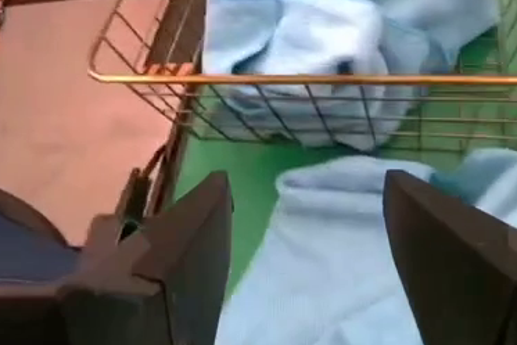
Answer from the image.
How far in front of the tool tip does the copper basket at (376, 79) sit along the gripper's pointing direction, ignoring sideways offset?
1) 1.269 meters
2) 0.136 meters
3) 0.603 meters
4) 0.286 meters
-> 2) 0.136 meters
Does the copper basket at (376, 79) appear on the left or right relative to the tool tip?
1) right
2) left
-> 1) right
